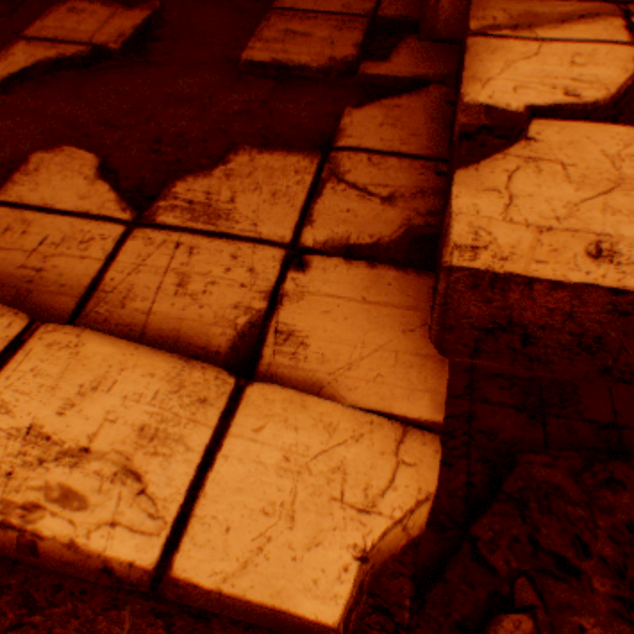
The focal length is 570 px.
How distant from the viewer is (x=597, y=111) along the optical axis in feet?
4.81

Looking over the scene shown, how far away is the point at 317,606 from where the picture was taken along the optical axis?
45.3 inches

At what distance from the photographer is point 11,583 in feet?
3.84

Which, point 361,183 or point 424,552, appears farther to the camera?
point 424,552

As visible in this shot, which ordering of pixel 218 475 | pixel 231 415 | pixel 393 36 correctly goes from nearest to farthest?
1. pixel 218 475
2. pixel 231 415
3. pixel 393 36

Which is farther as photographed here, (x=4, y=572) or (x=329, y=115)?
(x=329, y=115)

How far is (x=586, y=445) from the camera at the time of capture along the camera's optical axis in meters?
4.20

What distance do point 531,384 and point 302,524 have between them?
3832 millimetres

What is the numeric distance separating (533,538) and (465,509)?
1.93ft

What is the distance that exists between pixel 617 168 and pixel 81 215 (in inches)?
65.7

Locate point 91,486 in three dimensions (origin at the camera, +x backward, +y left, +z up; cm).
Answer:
(-122, 47, -36)

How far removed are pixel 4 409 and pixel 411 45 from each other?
7.76 ft

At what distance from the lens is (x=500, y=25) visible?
5.99 feet

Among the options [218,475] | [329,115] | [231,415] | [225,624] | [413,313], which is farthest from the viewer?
[329,115]

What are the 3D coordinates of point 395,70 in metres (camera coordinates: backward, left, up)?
(-2.57, -0.36, 1.12)

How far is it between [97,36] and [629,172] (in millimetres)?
2623

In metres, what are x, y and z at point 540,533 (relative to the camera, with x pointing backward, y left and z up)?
(-3.31, -1.31, -1.26)

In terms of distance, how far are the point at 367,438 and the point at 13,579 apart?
0.82 metres

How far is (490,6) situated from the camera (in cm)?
202

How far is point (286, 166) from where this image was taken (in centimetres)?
215

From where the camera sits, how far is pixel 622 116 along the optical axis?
151 centimetres

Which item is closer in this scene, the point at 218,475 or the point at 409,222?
the point at 218,475

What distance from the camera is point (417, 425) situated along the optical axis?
5.00 feet
